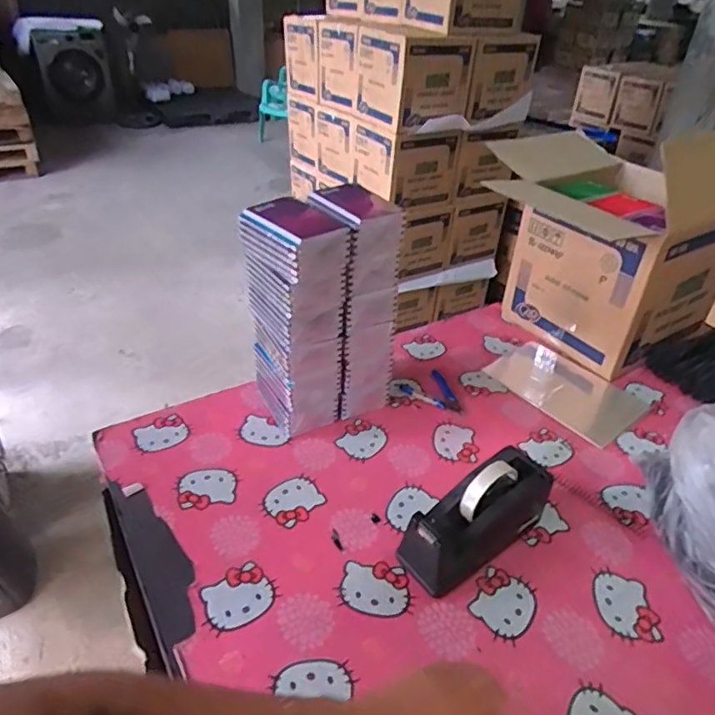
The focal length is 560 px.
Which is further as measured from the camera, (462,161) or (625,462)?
(462,161)

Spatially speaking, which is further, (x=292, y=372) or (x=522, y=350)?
(x=522, y=350)

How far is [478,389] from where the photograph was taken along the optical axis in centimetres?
101.9

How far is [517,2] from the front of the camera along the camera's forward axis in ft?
7.175

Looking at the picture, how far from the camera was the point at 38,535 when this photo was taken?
67.92 inches

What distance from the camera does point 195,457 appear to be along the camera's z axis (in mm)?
852

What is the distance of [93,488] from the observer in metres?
1.951

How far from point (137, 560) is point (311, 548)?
0.218 m

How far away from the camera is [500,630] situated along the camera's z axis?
64.4 cm

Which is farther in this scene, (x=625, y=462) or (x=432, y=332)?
(x=432, y=332)

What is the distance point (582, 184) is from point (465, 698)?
0.992 m

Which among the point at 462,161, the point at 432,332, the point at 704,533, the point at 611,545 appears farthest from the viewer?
the point at 462,161

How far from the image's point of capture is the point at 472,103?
2.261 metres

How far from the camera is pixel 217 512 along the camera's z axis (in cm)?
76.7

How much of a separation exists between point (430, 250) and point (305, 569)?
1920 millimetres

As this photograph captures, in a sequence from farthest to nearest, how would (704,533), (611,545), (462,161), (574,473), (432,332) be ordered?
1. (462,161)
2. (432,332)
3. (574,473)
4. (611,545)
5. (704,533)

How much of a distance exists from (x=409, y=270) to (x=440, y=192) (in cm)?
35.1

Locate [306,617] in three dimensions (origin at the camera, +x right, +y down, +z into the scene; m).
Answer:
(-0.059, 0.301, 0.645)

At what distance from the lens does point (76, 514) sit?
1846mm

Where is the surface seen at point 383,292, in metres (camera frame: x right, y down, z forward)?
(0.040, -0.098, 0.836)

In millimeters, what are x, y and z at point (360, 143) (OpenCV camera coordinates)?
(13, -924, 2398)

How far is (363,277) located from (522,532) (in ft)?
1.362

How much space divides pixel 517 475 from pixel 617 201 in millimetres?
600
